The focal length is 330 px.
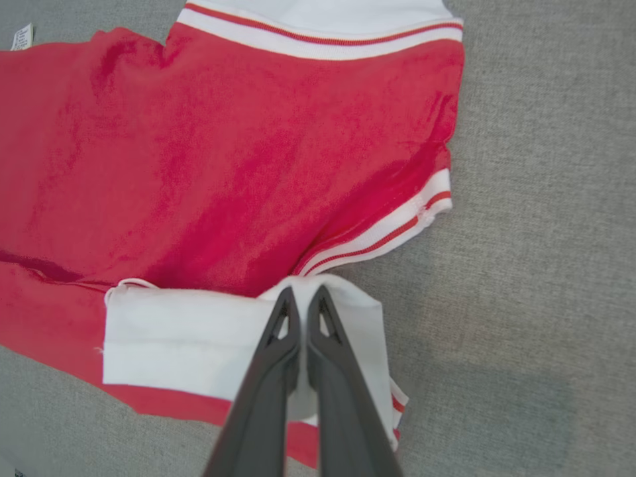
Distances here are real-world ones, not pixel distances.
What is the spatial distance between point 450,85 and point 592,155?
0.222 ft

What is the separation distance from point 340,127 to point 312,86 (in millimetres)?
32

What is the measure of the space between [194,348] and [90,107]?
0.180m

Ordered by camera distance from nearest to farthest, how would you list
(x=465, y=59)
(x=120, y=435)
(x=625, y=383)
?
1. (x=625, y=383)
2. (x=465, y=59)
3. (x=120, y=435)

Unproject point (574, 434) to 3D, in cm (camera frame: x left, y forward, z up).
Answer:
(-10.9, 13.5, -8.3)

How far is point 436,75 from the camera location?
0.152m

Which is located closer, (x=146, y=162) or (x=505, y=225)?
(x=505, y=225)

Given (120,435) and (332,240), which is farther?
(120,435)

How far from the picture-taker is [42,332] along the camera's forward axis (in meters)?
0.187

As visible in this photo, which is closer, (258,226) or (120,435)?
(258,226)

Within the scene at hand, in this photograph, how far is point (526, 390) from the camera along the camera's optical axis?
14.1cm

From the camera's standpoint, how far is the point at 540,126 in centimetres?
15.3

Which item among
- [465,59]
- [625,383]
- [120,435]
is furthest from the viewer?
[120,435]

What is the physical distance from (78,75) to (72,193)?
0.247 ft

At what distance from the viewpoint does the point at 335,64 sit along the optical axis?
17.1 centimetres

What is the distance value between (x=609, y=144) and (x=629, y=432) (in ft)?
0.399

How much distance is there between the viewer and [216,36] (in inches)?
7.44

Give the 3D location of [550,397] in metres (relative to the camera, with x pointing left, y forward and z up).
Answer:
(-0.100, 0.138, -0.068)

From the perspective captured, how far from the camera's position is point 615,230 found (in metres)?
0.141

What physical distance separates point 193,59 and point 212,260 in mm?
114

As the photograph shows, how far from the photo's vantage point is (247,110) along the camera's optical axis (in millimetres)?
179

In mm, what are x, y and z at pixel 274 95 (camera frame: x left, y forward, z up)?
(23, 177, 75)

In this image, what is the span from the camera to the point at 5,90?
9.56 inches
